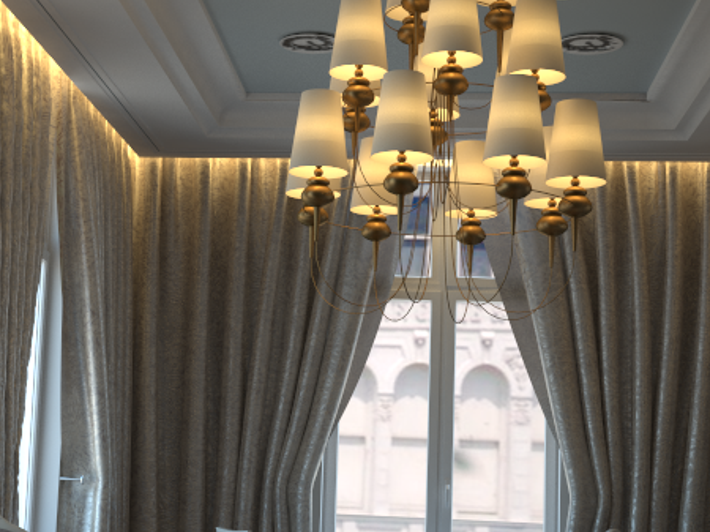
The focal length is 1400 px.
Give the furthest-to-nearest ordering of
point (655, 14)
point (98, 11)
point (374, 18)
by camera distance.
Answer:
1. point (655, 14)
2. point (98, 11)
3. point (374, 18)

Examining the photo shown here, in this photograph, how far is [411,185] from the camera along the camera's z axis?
5.74 metres

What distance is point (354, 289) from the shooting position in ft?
36.6

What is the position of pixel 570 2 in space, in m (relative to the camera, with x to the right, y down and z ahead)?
(1.26, -1.56, 8.46)

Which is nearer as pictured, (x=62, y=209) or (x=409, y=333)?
(x=62, y=209)

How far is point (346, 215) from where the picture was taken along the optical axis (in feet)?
37.3

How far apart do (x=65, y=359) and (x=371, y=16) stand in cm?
456

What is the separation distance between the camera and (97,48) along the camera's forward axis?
8.62 m

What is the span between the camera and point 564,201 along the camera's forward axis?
6.13m

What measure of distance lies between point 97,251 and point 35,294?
1.24 meters

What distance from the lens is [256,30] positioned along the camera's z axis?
906cm

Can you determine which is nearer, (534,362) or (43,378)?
(43,378)

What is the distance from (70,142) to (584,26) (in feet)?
11.7

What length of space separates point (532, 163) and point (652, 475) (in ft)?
18.1

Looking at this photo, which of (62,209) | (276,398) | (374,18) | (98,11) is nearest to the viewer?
(374,18)

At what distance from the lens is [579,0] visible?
844cm

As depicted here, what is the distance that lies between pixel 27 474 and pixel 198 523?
5.26 feet

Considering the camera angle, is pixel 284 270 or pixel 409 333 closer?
pixel 284 270

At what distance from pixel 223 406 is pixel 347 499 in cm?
699

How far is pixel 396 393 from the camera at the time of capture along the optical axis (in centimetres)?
1797

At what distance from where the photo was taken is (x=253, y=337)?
11439mm

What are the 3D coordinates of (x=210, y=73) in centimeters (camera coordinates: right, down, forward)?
(-101, -135, 979)

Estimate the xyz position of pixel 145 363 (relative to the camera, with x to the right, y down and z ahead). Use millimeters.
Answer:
(-1686, 789, 11174)
